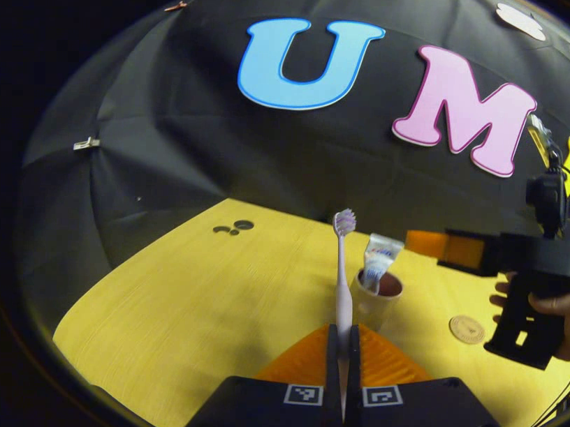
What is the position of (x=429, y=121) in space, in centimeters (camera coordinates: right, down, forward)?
(29.3, -24.1, 37.4)

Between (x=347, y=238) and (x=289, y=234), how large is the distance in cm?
15.6

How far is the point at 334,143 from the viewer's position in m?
0.48

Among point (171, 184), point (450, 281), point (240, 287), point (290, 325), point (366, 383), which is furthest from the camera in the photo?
point (171, 184)

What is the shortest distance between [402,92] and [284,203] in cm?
44.7

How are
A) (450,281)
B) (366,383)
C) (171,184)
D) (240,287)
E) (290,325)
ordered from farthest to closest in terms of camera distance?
(171,184) → (450,281) → (240,287) → (290,325) → (366,383)

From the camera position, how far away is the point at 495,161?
0.35 metres

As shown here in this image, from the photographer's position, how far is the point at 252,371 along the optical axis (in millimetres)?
209

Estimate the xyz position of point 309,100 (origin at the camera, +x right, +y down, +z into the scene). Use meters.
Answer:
(0.037, -0.284, 0.436)

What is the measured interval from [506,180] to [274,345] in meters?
0.66

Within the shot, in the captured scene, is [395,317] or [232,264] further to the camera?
[232,264]

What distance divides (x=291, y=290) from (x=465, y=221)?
502 millimetres

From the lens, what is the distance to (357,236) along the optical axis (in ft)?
1.94

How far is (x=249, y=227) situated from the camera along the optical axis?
564 mm

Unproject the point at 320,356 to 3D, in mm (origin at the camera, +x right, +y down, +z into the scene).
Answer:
(12, 81, 90)

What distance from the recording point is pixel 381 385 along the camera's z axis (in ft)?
0.19

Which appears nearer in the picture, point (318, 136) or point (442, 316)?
point (442, 316)

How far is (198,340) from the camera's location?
241 millimetres

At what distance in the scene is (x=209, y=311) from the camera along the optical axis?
11.64 inches

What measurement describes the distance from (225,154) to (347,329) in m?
0.56

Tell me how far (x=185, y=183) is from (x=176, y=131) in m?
0.18

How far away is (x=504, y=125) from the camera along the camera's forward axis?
29.3 cm

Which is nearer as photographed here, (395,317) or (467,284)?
(395,317)
